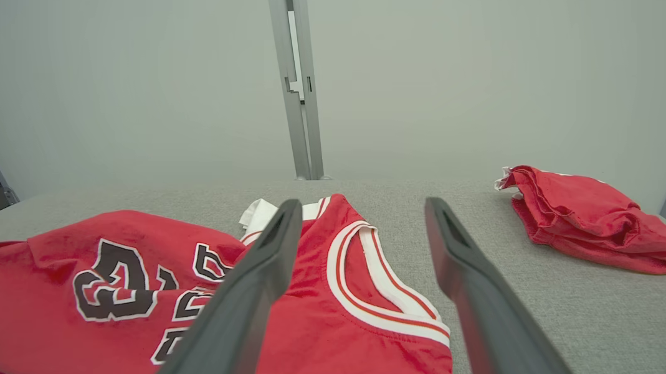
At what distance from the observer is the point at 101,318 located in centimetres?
23.8

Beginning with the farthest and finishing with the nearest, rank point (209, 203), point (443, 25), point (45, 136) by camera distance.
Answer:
point (45, 136) > point (443, 25) > point (209, 203)

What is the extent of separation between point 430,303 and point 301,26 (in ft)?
2.167

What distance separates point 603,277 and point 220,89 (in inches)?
31.86

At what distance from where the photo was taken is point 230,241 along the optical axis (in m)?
0.284

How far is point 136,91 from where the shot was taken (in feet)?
2.655

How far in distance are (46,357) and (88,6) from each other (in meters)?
0.844

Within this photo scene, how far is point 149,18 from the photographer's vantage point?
2.378 ft

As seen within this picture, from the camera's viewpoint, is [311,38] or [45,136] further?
[45,136]

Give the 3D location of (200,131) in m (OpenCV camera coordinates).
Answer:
(-0.353, -0.148, 0.837)

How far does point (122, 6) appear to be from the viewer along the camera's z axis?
2.361ft

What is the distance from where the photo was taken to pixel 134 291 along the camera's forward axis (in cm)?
23.1

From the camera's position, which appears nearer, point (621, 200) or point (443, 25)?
point (621, 200)

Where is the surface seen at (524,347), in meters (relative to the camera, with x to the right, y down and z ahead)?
(0.038, 0.032, 0.058)

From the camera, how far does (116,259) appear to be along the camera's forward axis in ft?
0.884

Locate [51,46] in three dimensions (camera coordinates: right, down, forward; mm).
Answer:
(-718, -359, 784)

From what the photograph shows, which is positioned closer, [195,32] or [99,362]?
[99,362]

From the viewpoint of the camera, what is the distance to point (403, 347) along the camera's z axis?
8.42 inches

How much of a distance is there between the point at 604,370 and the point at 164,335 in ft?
1.027

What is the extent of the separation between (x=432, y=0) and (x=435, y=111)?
0.240 meters

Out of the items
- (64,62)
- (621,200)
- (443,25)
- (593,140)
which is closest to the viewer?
(621,200)

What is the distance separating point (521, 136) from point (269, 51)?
2.121 feet

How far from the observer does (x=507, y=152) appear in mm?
756
